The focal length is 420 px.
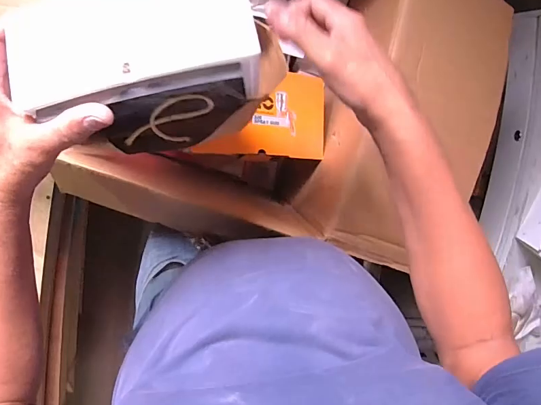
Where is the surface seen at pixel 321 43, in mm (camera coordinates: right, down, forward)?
(42, -118, 297)

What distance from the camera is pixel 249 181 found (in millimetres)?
760

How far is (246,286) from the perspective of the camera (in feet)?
1.11

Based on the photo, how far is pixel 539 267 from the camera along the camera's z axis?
0.80 m

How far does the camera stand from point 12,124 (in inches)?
9.45

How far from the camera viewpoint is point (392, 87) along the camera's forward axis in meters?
0.30

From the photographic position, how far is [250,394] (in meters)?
0.25

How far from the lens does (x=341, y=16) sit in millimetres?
320

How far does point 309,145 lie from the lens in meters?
0.62

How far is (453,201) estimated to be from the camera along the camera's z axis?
1.044 feet
